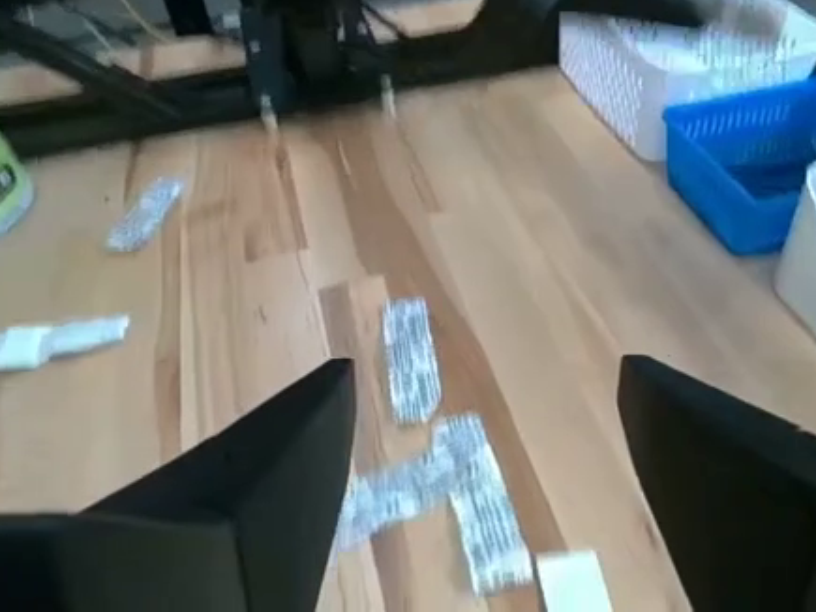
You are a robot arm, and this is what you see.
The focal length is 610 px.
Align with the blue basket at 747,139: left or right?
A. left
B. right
B.

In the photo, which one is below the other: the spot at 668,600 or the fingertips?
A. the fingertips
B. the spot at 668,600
B.

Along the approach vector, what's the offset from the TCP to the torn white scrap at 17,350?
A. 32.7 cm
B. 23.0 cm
B.

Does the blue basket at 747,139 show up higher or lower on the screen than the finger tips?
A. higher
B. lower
A.

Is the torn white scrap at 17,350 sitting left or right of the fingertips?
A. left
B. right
A.

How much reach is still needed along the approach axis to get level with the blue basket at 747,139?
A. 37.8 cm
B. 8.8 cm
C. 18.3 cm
A.

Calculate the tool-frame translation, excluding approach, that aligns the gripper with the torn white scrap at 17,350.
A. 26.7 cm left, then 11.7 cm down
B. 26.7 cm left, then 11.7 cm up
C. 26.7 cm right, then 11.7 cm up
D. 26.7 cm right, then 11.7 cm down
A.

